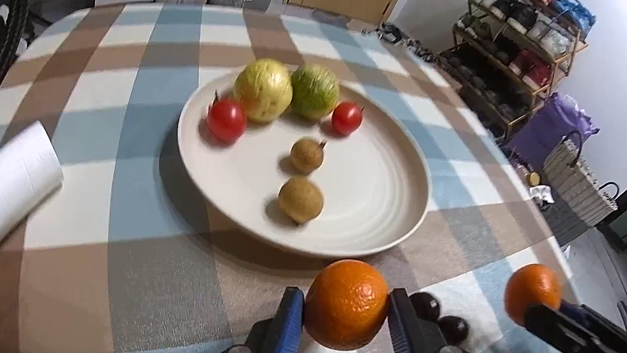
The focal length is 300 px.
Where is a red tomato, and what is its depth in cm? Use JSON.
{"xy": [346, 117], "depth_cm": 25.0}
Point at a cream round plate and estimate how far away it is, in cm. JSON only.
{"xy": [371, 179], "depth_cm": 24.8}
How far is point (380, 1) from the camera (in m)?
2.009
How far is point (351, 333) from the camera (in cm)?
11.2
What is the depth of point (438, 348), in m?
0.083
